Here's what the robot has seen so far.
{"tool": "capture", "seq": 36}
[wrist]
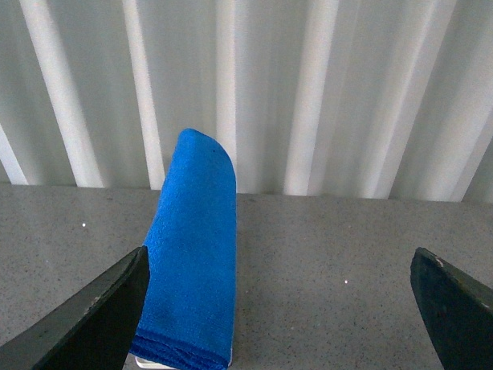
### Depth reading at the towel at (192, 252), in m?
0.30

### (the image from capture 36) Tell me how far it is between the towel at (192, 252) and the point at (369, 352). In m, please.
0.25

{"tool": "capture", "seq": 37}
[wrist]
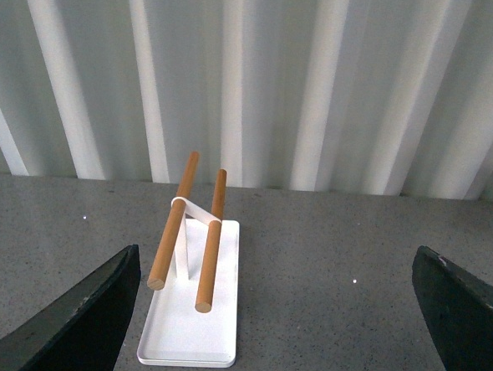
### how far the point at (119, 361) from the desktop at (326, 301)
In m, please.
0.26

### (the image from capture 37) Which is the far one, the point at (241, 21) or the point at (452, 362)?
point at (241, 21)

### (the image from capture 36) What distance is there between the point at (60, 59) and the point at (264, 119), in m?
0.36

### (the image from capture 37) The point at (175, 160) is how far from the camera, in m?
0.66

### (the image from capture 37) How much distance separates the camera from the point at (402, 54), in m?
0.55

